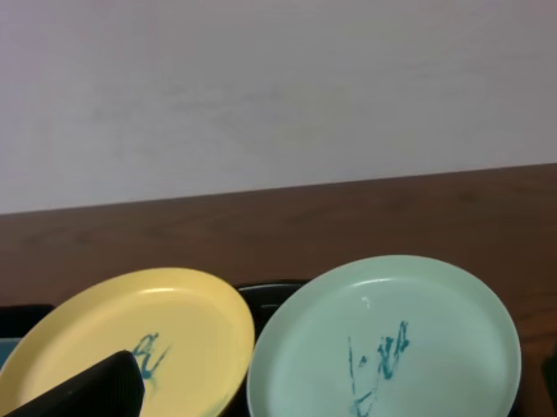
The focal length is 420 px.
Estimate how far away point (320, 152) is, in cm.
59.5
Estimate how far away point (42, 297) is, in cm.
45.0
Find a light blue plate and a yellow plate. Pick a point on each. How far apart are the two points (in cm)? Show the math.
Light blue plate: at (385, 369), depth ≈ 28.0 cm
Yellow plate: at (165, 313), depth ≈ 35.4 cm
Offset across the image ≈ 18.1 cm
Depth offset = 35.4 - 28.0 = 7.4 cm
Straight-line distance = √(offset across the image² + depth offset²) = √(18.1² + 7.4²) = 19.6 cm
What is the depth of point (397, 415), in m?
0.252
